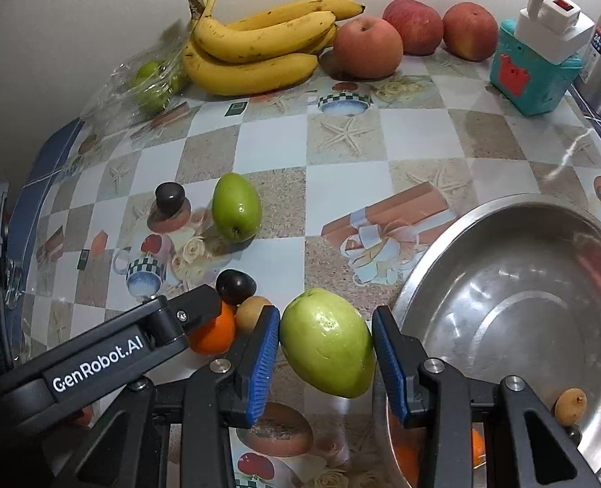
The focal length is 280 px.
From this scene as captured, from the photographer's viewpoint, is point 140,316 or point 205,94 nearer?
point 140,316

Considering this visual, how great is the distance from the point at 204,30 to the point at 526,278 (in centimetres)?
39.4

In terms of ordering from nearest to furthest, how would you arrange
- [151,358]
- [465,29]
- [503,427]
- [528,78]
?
1. [503,427]
2. [151,358]
3. [528,78]
4. [465,29]

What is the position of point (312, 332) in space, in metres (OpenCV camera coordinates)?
(0.005, 0.035, 0.106)

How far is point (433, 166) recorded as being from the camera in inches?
7.84

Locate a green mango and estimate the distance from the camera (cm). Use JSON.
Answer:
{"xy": [328, 342], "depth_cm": 10.4}

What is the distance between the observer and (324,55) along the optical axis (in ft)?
0.947

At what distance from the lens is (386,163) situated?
0.209 metres

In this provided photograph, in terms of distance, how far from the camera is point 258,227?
21.4 centimetres

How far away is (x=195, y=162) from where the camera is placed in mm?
255

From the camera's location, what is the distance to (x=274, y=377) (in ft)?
0.563

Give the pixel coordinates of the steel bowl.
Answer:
[599, 229]

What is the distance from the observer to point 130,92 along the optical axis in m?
0.269

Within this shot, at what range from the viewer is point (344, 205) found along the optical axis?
204mm

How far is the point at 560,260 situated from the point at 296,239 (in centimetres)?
20.9

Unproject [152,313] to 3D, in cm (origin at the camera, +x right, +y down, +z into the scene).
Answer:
(-5.3, 2.4, 8.7)

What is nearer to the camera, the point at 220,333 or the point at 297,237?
the point at 220,333

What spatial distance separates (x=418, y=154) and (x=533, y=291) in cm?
14.1

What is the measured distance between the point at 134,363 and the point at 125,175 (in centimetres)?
27.9
